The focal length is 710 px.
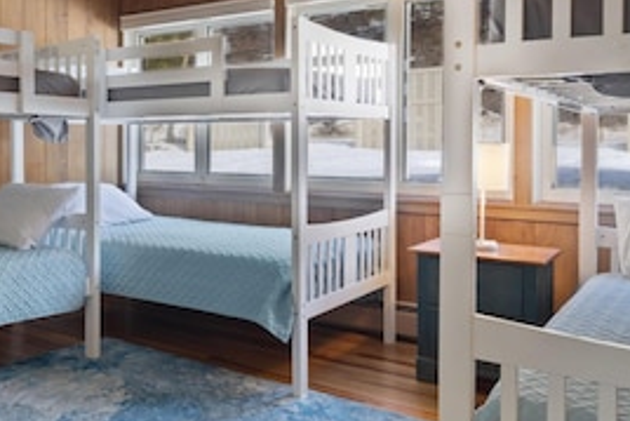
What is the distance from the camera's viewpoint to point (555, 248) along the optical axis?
3.58 m

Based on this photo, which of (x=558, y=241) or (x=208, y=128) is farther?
(x=208, y=128)

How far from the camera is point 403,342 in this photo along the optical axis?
3.85 metres

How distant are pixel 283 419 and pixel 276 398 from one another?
21 cm

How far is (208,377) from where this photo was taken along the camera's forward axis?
124 inches

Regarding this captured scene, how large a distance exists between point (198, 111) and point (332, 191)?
114 centimetres

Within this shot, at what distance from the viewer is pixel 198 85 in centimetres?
318

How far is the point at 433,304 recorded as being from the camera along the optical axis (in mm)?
3280

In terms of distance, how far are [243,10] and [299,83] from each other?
1534 millimetres

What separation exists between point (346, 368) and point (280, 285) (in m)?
0.57

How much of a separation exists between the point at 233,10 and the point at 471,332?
3.24 meters

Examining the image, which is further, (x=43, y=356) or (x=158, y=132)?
(x=158, y=132)

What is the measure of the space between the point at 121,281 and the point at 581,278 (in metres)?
2.12

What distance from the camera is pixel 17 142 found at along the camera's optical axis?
13.1 feet

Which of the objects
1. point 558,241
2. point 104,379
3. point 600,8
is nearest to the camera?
point 600,8

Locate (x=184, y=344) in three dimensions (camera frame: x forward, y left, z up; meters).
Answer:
(3.64, 0.69, -0.68)

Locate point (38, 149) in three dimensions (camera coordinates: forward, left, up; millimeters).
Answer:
(4291, 1774, 388)

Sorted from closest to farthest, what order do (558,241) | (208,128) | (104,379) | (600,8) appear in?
1. (600,8)
2. (104,379)
3. (558,241)
4. (208,128)

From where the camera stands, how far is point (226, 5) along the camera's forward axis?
424 cm

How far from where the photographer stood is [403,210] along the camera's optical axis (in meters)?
3.89

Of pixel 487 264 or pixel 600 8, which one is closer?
pixel 600 8

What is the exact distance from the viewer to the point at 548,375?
4.66 ft

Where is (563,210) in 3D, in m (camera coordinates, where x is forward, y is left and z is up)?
(3.57, -1.13, 0.02)
